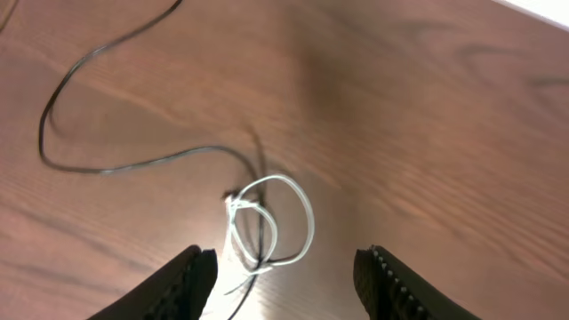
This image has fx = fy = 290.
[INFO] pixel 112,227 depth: 38 cm
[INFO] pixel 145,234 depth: 38 cm
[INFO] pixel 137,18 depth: 41 cm
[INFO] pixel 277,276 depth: 39 cm
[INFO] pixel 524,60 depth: 42 cm
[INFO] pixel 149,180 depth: 39 cm
